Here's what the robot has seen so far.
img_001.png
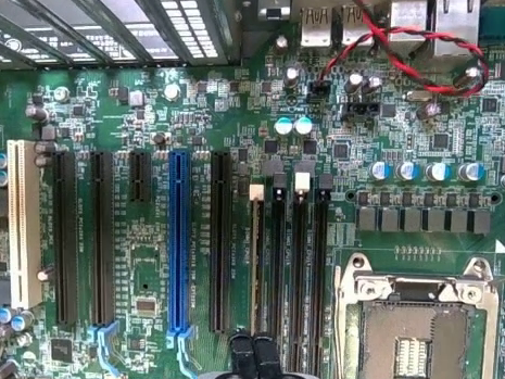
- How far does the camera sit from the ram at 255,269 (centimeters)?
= 21.1
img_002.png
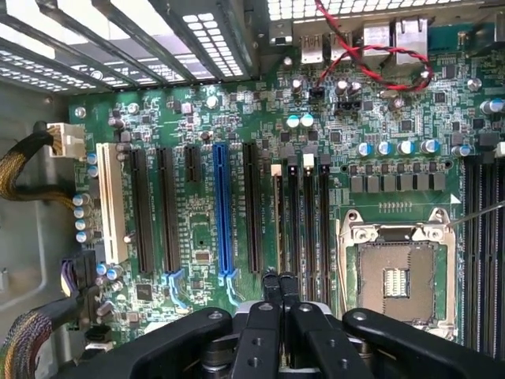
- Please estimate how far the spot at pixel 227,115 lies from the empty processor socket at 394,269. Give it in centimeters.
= 15.6
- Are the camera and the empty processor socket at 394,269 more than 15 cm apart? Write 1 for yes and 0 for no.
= 1
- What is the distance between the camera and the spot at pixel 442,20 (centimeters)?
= 17.6
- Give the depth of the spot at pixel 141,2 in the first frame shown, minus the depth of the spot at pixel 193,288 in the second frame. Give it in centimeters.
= -8.9
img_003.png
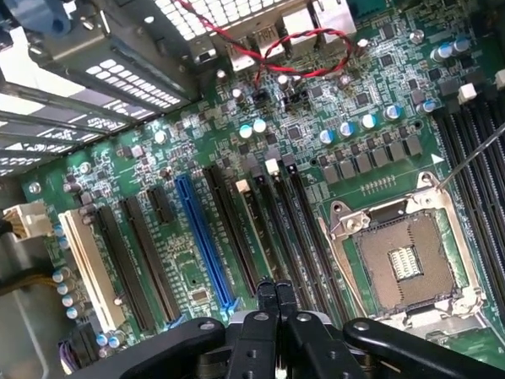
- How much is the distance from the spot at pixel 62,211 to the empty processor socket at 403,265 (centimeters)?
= 23.3
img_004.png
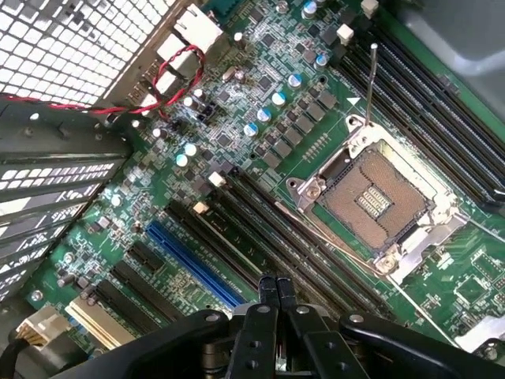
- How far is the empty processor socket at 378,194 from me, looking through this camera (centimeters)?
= 20.5
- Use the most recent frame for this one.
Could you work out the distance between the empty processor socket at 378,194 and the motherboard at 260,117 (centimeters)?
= 9.2
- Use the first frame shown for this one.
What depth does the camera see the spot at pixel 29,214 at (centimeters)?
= 20.7
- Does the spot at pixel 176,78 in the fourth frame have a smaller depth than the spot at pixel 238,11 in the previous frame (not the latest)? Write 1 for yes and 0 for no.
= 0
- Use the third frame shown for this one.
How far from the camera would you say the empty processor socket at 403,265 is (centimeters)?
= 21.0
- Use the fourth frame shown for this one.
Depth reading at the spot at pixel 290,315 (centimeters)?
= 10.7
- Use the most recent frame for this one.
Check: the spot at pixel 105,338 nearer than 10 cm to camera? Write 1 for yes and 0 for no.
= 0
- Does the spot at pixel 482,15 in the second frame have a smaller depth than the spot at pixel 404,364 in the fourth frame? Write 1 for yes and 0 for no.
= 0
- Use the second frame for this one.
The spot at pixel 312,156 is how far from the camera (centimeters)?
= 19.3
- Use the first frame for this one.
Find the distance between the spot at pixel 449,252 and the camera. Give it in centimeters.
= 21.1
